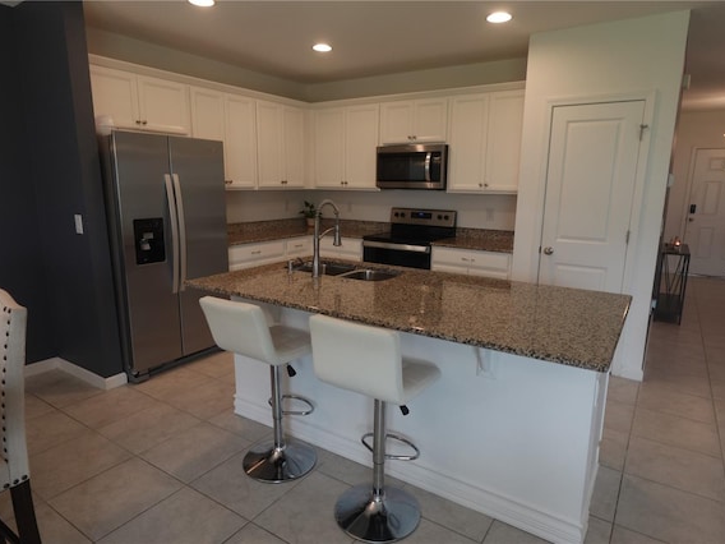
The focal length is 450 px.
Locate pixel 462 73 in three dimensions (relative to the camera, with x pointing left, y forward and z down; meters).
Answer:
(-0.96, 4.33, -1.90)

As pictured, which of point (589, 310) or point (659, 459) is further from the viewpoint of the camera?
point (659, 459)

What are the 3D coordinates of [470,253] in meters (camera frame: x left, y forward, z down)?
(-0.94, 3.95, -0.16)

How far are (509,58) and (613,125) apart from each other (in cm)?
129

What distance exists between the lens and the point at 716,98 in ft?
19.2

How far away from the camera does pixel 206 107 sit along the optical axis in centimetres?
390

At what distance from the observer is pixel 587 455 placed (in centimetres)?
173

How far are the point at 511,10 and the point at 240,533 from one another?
3.27 m

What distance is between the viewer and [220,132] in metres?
4.05

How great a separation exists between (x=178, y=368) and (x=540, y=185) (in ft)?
10.4

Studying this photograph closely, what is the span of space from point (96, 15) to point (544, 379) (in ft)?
11.8

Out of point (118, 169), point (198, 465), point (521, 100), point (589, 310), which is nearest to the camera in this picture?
point (589, 310)

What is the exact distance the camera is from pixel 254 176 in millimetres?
4413

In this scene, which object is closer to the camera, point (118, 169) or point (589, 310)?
point (589, 310)

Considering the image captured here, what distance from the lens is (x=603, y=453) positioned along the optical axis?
96.2 inches

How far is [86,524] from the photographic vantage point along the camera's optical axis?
6.30 ft

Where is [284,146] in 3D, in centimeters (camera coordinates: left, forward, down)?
(81, 468, -130)

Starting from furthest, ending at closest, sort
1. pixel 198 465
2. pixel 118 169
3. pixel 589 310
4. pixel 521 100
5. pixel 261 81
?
pixel 261 81 > pixel 521 100 > pixel 118 169 > pixel 198 465 > pixel 589 310

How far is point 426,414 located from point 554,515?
0.64 metres

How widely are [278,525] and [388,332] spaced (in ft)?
3.40

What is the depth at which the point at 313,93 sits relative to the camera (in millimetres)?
5294

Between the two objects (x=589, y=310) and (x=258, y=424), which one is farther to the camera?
(x=258, y=424)

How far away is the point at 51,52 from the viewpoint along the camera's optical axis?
283cm
